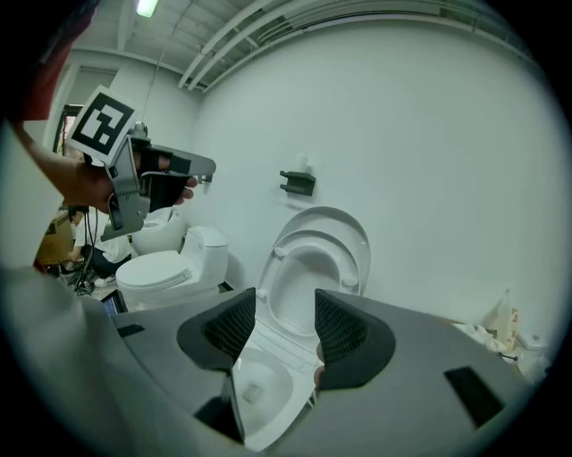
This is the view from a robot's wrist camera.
distance camera the toilet seat at (353, 265)
38.8 centimeters.
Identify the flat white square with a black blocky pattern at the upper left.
It is a fiducial marker tag attached to a hand-held gripper.
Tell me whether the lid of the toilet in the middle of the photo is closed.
No, its lid is up.
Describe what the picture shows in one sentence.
A fisheye view from a gripper with dark ribbed fingers shows an open white toilet against a white wall, with another gripper bearing a black-and-white marker and more white toilet fixtures on the left.
Estimate the distance between the camera and the surface at (281, 286).
50.5 centimeters.
Hey, which is nearer the camera, the surface at (279, 162) or the surface at (330, 267)?
The surface at (330, 267).
